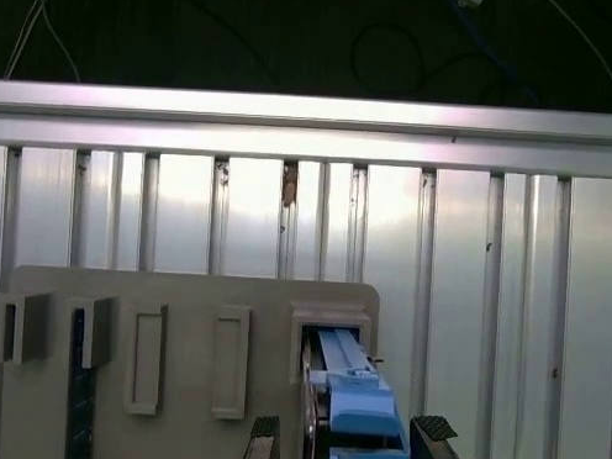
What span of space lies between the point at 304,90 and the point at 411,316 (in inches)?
36.80

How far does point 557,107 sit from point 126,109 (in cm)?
110.7

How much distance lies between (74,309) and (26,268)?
5.1 cm

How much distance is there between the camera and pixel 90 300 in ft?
0.827

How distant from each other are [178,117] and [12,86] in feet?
0.319

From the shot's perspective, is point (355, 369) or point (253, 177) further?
point (253, 177)

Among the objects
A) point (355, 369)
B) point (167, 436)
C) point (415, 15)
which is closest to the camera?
point (355, 369)

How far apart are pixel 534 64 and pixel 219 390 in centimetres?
114.2

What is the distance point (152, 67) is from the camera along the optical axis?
1.141 m

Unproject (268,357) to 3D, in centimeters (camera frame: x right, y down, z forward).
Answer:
(-2.1, 7.1, 26.9)

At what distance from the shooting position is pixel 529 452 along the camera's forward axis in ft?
0.904

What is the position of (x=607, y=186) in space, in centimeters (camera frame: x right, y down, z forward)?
(17.7, -2.5, 28.3)

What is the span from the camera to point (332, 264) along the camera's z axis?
0.282 m

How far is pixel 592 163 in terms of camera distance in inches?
11.12

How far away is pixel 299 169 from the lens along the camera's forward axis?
0.286 m

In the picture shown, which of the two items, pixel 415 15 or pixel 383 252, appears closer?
pixel 383 252

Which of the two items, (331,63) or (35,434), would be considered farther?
(331,63)

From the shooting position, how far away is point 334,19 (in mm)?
1138

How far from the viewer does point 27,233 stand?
28.4 cm

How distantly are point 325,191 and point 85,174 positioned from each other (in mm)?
141

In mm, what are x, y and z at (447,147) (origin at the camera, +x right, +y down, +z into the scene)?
(82, -48, 286)

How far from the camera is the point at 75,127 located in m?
0.288

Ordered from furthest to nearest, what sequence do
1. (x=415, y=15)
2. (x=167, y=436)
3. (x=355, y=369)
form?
(x=415, y=15), (x=167, y=436), (x=355, y=369)
